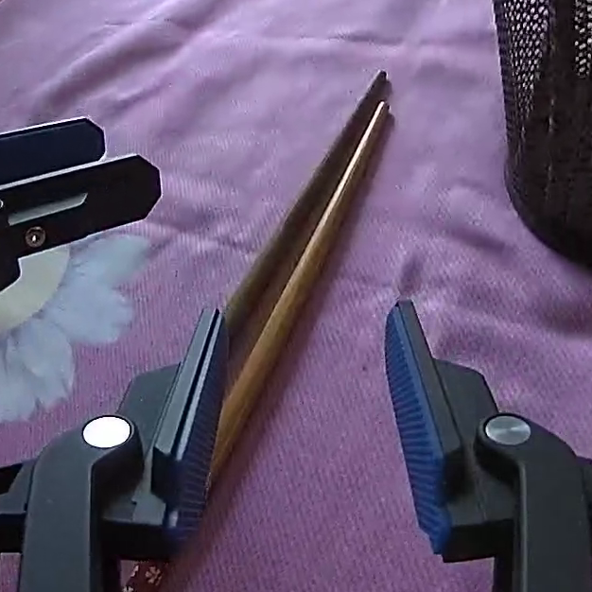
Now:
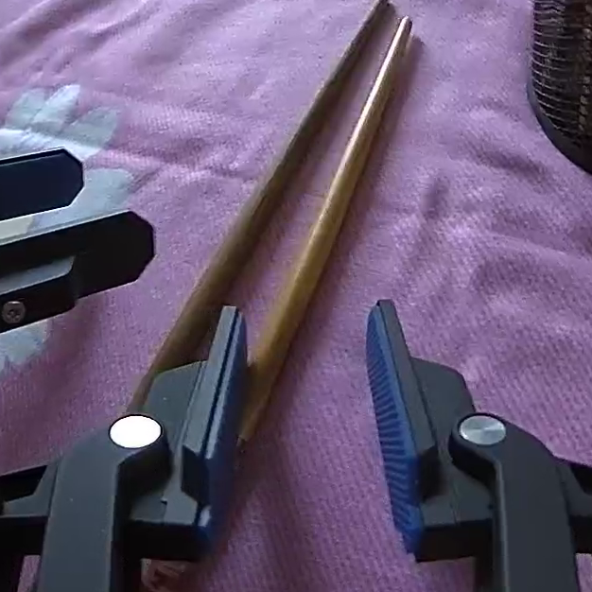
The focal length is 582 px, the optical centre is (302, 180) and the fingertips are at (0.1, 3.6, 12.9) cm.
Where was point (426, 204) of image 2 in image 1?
[402, 278]
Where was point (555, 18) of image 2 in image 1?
[524, 108]
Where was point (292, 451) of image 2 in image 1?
[266, 487]
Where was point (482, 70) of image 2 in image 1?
[464, 149]
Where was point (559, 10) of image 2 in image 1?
[527, 101]
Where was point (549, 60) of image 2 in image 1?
[520, 146]
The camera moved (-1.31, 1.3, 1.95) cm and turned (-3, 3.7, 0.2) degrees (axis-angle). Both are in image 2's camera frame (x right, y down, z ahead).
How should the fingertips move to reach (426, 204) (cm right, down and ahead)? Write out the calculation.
In image 1: (402, 278)
Lens distortion: small
Without the rotation = (402, 278) rotated by (3, -3.7, -0.2) degrees = (363, 246)
Parallax in x = 363 - 426 = -63 px
Pixels from centre = 363 - 302 = 61 px
Depth = (focal length * move right - pixels from centre * move ahead) / parallax = (582 * (-1.31) - 61 * 1.95) / (-63) = (-762.42 - 118.95) / (-63) = -881.37 / (-63) = 14.0 cm
Right of the camera = (x - centre x) * depth / focal length = (426 - 302) * 14.0 / 582 = 3.0 cm
Down from the camera = (y - centre y) * depth / focal length = (204 - 180) * 14.0 / 582 = 0.6 cm
From the fingertips = (right, down, depth) - fingertips = (3.0, 0.6, 14.0) - (0.1, 3.6, 12.9) = (2.9, -3.0, 1.1) cm
Between the fingers? no
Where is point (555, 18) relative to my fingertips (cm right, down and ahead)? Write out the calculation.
In image 1: (524, 108)
Lens distortion: too large to triangulate
Depth ~ 12.2 cm
Right of the camera ~ 5.9 cm
Down from the camera ~ -3.8 cm
From the fingertips = (right, down, depth) - fingertips = (5.9, -3.8, 12.2) - (0.1, 3.6, 12.9) = (5.8, -7.4, -0.7) cm
Between the fingers? no
